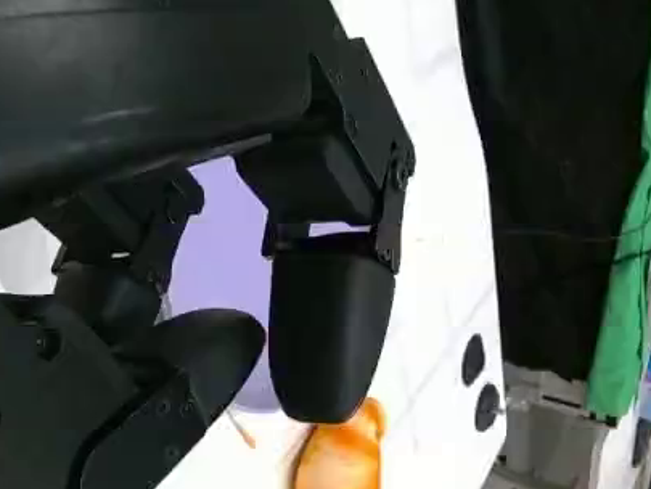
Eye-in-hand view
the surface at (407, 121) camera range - 0.502m
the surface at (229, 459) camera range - 0.362m
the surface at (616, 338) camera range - 0.926m
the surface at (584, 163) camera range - 0.887m
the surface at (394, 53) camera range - 0.476m
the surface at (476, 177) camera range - 0.625m
